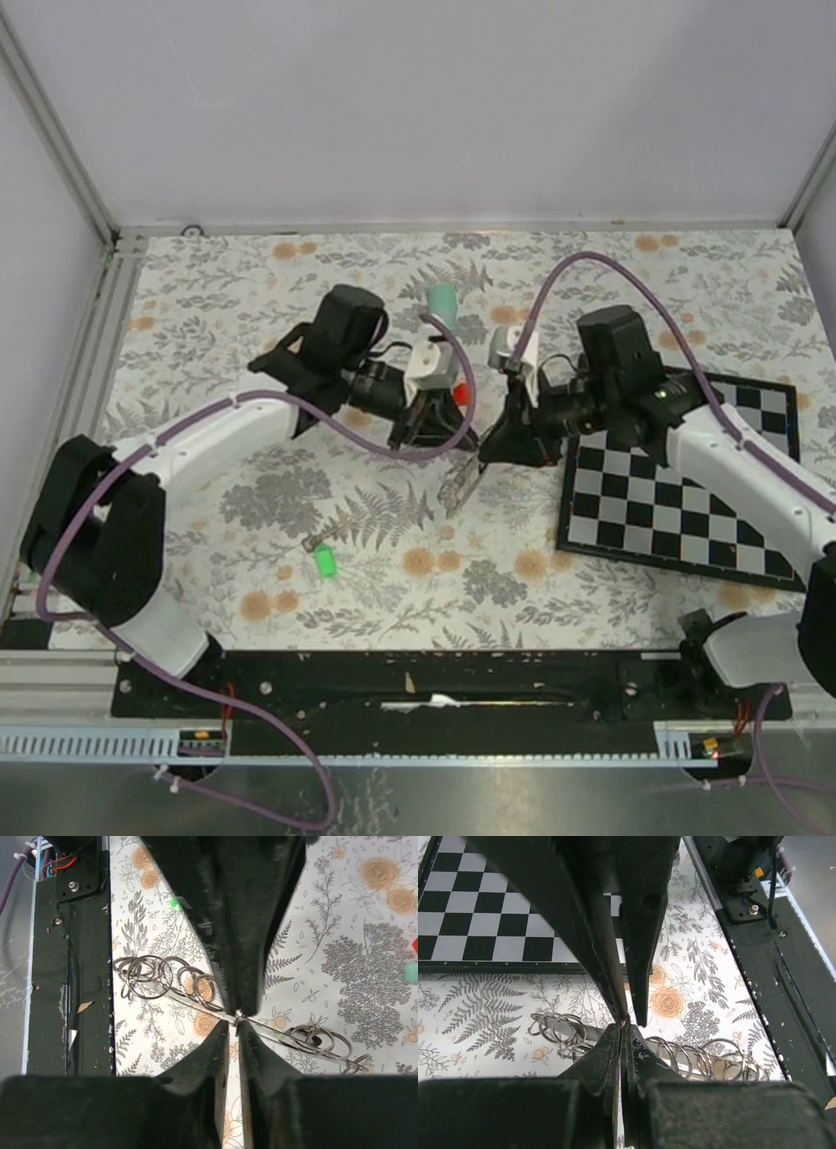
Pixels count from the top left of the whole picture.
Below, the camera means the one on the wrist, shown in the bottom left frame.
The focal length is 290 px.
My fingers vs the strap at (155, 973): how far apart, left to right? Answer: 9.7 centimeters to the left
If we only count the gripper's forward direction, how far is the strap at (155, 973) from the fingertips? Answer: 16.3 centimeters
